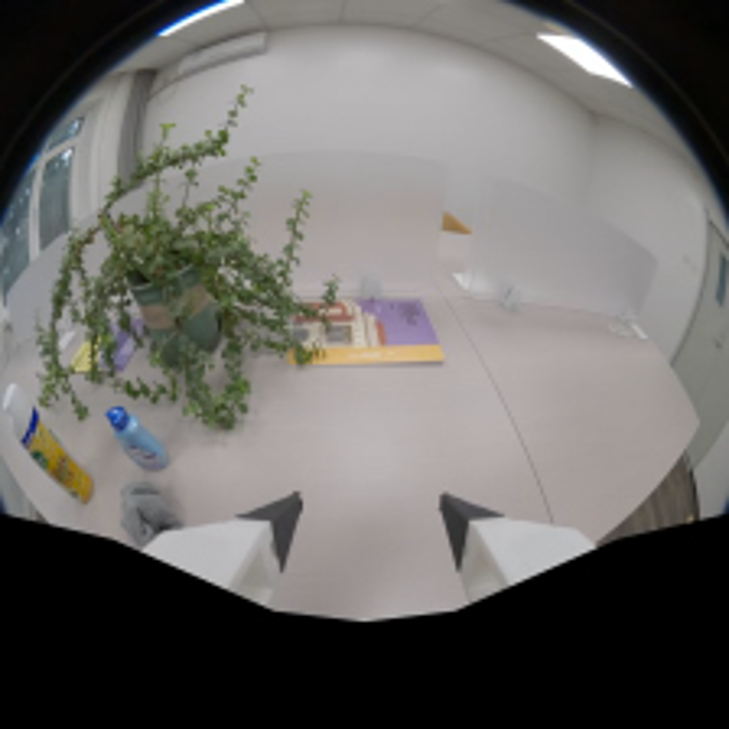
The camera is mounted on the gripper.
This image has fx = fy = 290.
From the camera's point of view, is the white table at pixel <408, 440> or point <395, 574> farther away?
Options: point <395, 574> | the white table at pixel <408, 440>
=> the white table at pixel <408, 440>
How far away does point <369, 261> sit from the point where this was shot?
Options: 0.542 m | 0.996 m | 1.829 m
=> 0.542 m
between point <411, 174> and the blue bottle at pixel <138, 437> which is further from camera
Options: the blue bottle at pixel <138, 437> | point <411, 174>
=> point <411, 174>
